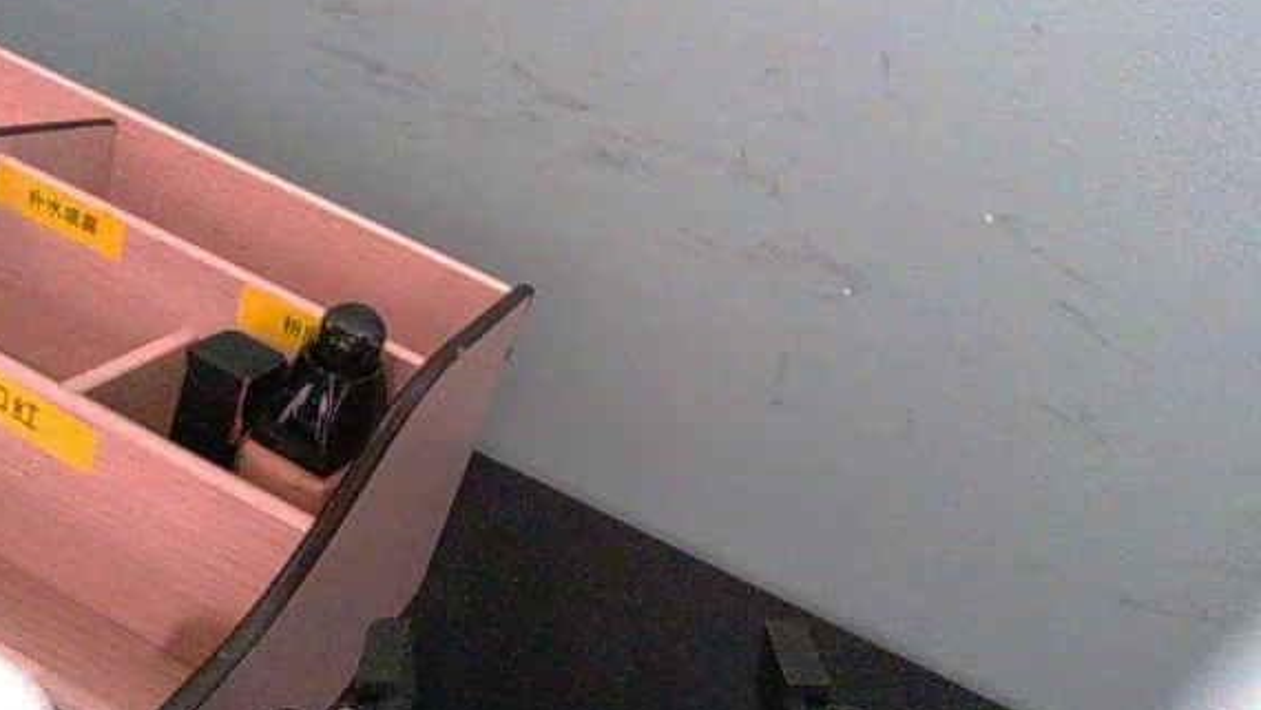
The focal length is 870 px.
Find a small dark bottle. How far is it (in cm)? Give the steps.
Position in the image: (324, 412)
Endpoints: (293, 458), (381, 321)
Size in pixels = √((381 - 293)² + (458 - 321)²) = 163 px
Physical size ≈ 4.1 cm
Depth = focal length × physical size / size in pixels = 870 × 4.1 / 163 = 21.9 cm
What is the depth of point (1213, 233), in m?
0.339
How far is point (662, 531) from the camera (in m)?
0.456
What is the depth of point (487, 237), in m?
0.425
